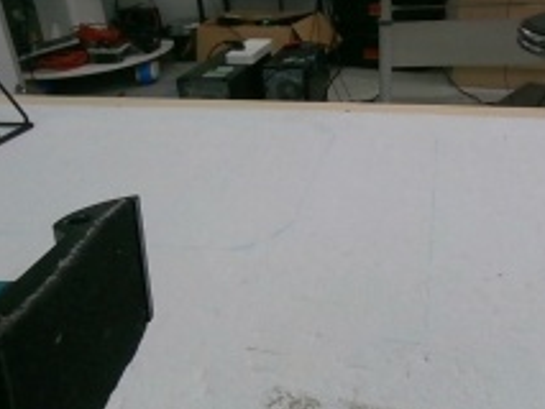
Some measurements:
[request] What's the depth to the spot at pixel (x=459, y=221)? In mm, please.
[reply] ~278mm.
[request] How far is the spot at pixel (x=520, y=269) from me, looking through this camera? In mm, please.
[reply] ~238mm.
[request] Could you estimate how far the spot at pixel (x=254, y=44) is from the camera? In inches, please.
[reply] ~73.2in.
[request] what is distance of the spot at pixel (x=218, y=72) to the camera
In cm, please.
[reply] ~167.4cm.
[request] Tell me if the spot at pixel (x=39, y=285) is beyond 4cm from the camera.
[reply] Yep.
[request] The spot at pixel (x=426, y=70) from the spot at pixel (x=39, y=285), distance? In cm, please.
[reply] ~293.0cm.
